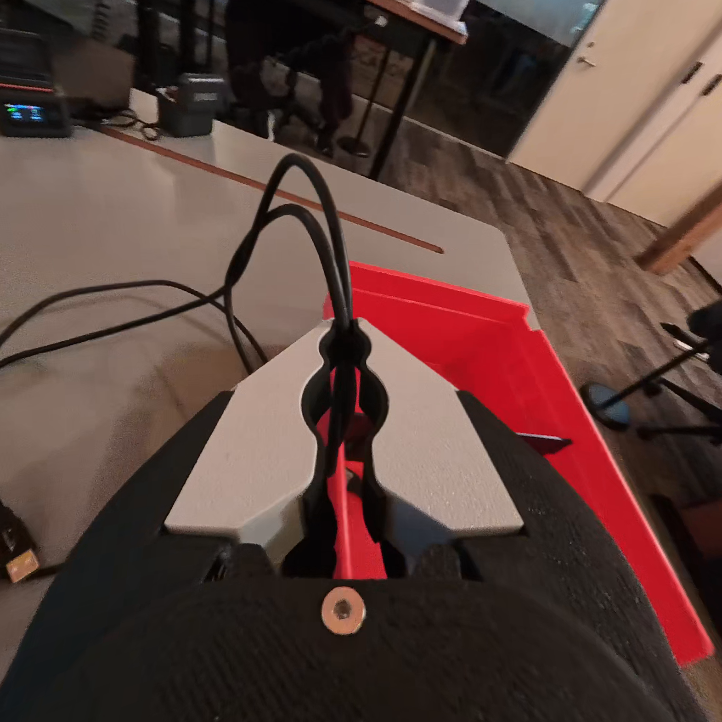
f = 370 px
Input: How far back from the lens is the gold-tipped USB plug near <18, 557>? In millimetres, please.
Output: Maybe 202 millimetres.
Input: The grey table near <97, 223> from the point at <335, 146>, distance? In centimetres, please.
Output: Roughly 253.7 centimetres in a straight line.
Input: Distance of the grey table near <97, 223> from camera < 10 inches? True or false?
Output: False.
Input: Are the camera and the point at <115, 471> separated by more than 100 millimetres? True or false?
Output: True.
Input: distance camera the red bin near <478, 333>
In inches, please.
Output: It's 16.0 inches away.
